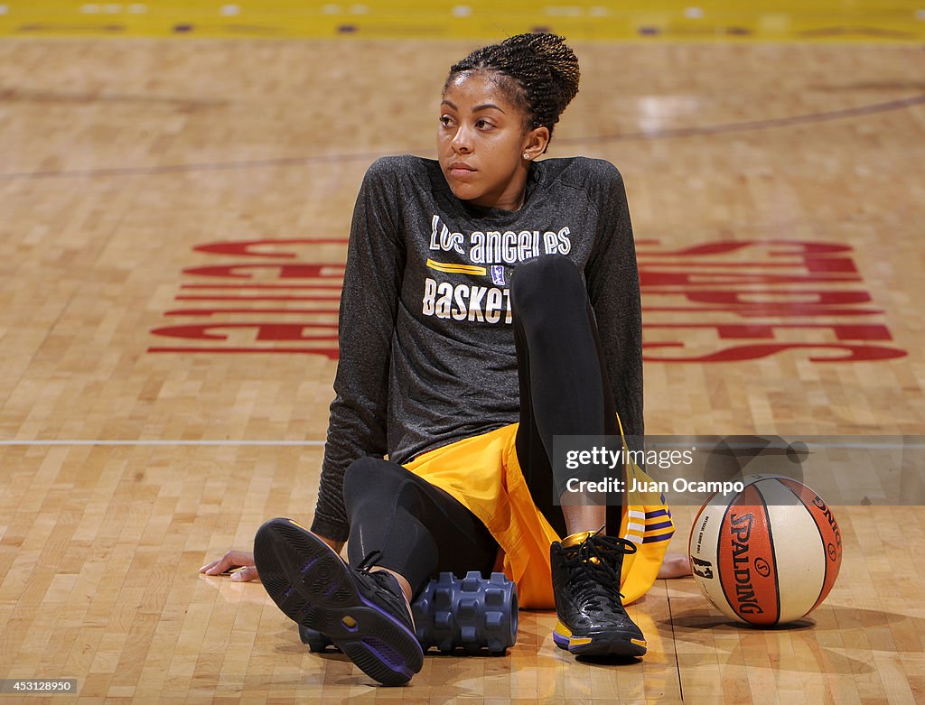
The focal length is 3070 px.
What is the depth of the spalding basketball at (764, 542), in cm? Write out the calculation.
Opposite edges: (688, 551), (842, 551)
Real size ≈ 27.2 cm
Size in pixels = 842 - 688 = 154 px
Distance = focal length · real size / size in pixels = 3070 · 27.2 / 154 = 542.2 cm
